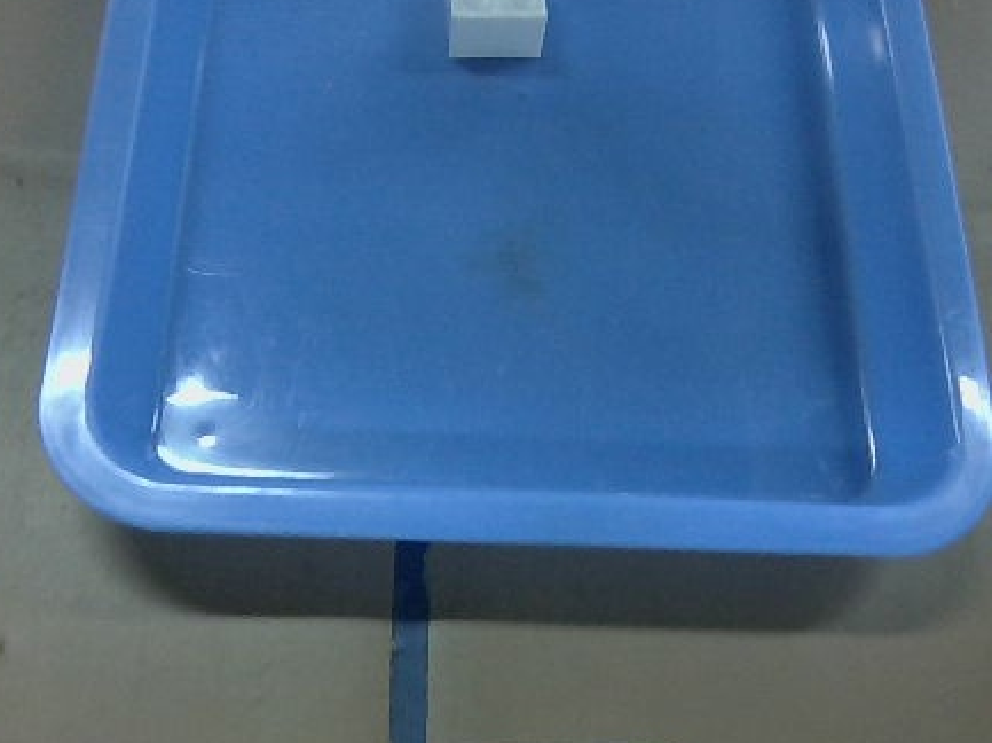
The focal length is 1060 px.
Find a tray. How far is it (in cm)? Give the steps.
Location: (631, 287)
Endpoints: (69, 232), (961, 232)
Apparent span = 961 - 69 = 892 px
Physical span ≈ 26.2 cm
Depth = focal length · physical span / apparent span = 1060 · 26.2 / 892 = 31.1 cm
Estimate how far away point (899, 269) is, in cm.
32.8
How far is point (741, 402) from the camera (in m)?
0.331
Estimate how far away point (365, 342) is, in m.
0.327
